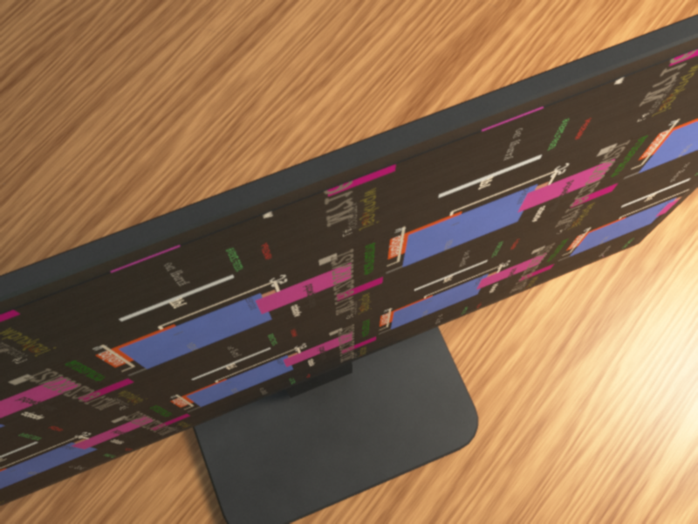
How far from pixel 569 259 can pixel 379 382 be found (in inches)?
7.85

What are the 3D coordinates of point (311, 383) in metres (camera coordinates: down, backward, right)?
(0.096, -0.598, -0.030)

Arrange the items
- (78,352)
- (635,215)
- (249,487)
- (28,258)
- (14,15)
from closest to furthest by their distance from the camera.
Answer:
(78,352) < (635,215) < (249,487) < (28,258) < (14,15)

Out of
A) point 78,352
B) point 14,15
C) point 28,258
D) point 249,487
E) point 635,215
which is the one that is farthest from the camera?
point 14,15

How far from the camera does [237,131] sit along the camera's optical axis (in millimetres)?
710

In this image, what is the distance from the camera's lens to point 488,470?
61.1cm

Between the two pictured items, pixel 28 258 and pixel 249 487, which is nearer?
pixel 249 487

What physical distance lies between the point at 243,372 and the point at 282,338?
4.9 cm

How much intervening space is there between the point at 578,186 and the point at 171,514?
425 mm

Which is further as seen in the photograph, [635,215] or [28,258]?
[28,258]

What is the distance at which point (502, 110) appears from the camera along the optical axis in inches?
9.48

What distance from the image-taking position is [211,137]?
0.708 m

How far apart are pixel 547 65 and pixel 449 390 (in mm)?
334

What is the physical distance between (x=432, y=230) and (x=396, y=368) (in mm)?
319

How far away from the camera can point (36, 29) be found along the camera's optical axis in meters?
0.748

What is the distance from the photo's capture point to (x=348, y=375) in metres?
0.626

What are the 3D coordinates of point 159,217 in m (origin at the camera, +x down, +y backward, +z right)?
(-0.013, -0.229, -0.058)

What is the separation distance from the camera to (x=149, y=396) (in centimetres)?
39.2

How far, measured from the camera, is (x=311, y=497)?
1.954 feet

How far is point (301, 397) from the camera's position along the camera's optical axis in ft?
2.035

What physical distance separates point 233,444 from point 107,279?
398 mm

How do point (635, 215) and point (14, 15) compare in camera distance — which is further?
point (14, 15)

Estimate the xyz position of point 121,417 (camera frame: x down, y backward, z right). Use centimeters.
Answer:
(8.4, -40.7, -12.3)
